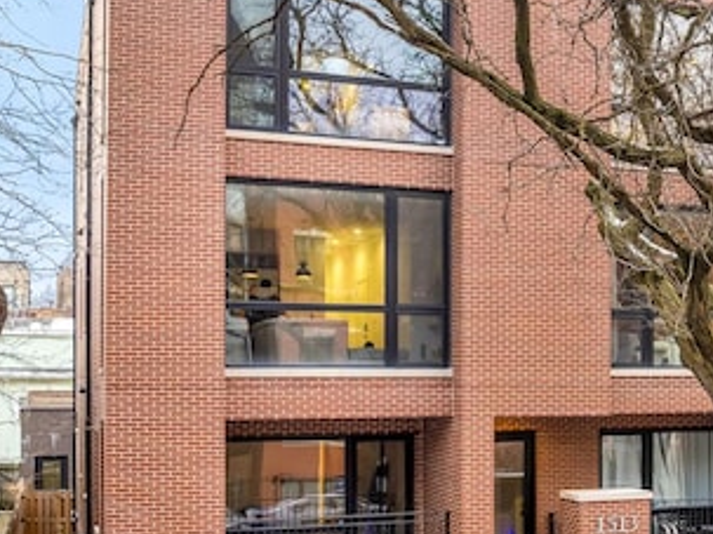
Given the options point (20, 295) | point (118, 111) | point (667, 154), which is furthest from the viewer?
point (118, 111)

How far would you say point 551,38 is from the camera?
14704 mm

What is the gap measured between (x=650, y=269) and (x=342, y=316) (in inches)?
259

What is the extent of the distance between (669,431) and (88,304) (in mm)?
10863

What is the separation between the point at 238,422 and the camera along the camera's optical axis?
1413 cm

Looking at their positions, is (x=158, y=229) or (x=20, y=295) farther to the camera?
(x=158, y=229)

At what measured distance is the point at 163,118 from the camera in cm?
1308

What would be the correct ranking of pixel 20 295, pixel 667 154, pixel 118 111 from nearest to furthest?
pixel 667 154 → pixel 20 295 → pixel 118 111

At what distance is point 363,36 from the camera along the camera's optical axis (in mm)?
14398

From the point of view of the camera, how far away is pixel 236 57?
12.6m

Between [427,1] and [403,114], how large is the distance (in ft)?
5.12

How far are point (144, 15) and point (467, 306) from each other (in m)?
5.24

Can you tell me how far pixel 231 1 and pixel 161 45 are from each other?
117 cm

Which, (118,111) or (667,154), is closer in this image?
(667,154)

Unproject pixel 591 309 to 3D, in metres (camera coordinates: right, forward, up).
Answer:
(3.17, 14.48, -0.57)

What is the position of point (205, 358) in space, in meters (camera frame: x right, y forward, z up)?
(-1.75, 13.07, -1.08)

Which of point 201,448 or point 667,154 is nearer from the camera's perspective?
point 667,154

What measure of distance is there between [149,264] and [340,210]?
2.52m

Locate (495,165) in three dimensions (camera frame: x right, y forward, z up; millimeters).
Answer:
(1802, 14052, 1313)

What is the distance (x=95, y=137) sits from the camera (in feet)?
58.9

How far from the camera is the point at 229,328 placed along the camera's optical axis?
13.6m

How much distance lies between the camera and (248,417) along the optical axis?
13.4 metres

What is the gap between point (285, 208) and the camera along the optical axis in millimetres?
13887
